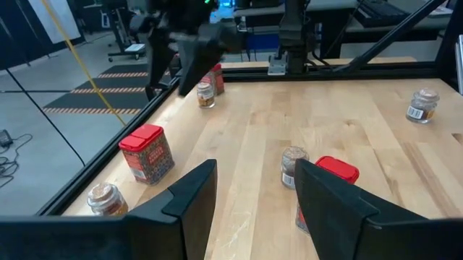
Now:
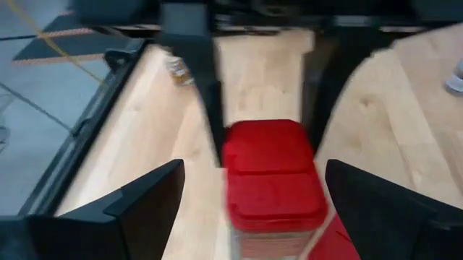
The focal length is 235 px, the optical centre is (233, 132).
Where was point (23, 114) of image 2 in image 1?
[37, 153]
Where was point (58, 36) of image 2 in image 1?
[88, 92]
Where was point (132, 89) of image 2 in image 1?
[164, 109]
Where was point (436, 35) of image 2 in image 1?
[400, 88]
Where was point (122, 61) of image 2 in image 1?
[159, 90]
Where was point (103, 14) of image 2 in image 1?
moved
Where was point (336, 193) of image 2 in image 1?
on the gripper
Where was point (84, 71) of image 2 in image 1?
[103, 122]
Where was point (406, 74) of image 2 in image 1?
[378, 109]
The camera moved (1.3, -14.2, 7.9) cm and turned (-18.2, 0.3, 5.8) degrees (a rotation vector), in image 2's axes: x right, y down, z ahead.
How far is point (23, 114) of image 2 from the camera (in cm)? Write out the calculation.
In image 1: (37, 153)
Lens distortion: small
Corrected for the turn = (37, 153) rotated by (18.2, -0.3, -5.8) degrees = (32, 98)
Disparity in y = 98 - 114 = -16 px
Pixels from centre = 98 - 132 = -34 px
Depth = (focal length * move down - pixels from centre * move ahead) / disparity = (235 * (-14.2) - (-34) * 7.9) / (-16) = (-3337 - (-268.6)) / (-16) = -3068.4 / (-16) = 191.8 cm
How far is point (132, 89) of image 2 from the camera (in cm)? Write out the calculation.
In image 1: (164, 109)
Lens distortion: small
Corrected for the turn = (164, 109) rotated by (18.2, -0.3, -5.8) degrees = (151, 37)
Disparity in y = 37 - 89 = -52 px
Pixels from centre = 37 - 132 = -95 px
Depth = (focal length * move down - pixels from centre * move ahead) / disparity = (235 * (-14.2) - (-95) * 7.9) / (-52) = (-3337 - (-750.5)) / (-52) = -2586.5 / (-52) = 49.7 cm
